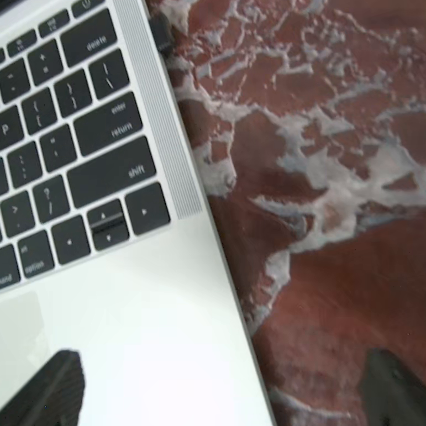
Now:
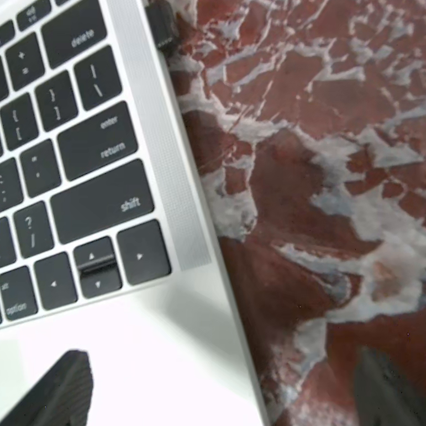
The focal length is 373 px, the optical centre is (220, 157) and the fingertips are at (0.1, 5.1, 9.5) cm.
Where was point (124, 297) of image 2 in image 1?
[130, 247]
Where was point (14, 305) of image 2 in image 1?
[32, 264]
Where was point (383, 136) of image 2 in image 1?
[326, 112]
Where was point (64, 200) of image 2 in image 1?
[79, 173]
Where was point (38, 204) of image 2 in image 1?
[56, 177]
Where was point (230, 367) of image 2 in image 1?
[217, 292]
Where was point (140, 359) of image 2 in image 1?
[143, 296]
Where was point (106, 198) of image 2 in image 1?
[115, 168]
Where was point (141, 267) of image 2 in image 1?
[145, 220]
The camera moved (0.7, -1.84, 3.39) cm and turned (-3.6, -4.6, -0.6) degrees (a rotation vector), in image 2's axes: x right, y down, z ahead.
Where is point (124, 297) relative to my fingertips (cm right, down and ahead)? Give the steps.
In image 1: (130, 247)
Lens distortion: small
Corrected for the turn = (130, 247) rotated by (3.6, 4.6, 0.6) degrees = (161, 221)
Disparity in y = 221 - 297 = -76 px
Pixels from centre = 221 - 157 = 64 px
Depth = (focal length * move down - pixels from centre * move ahead) / disparity = (373 * (-1.84) - 64 * 3.39) / (-76) = (-686.32 - 216.96) / (-76) = -903.28 / (-76) = 11.9 cm
Right of the camera ≈ -3.1 cm
Down from the camera ≈ 4.2 cm
From the fingertips = (right, down, depth) - fingertips = (-3.1, 4.2, 11.9) - (0.1, 5.1, 9.5) = (-3.2, -0.9, 2.4) cm
Between the fingers? no
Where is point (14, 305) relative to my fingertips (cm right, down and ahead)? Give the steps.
In image 1: (32, 264)
Lens distortion: small
Corrected for the turn = (32, 264) rotated by (3.6, 4.6, 0.6) degrees = (70, 234)
Disparity in y = 234 - 305 = -71 px
Pixels from centre = 234 - 157 = 77 px
Depth = (focal length * move down - pixels from centre * move ahead) / disparity = (373 * (-1.84) - 77 * 3.39) / (-71) = (-686.32 - 261.03) / (-71) = -947.35 / (-71) = 13.3 cm
Right of the camera ≈ -7.4 cm
Down from the camera ≈ 5.0 cm
From the fingertips = (right, down, depth) - fingertips = (-7.4, 5.0, 13.3) - (0.1, 5.1, 9.5) = (-7.5, -0.1, 3.8) cm
Between the fingers? no
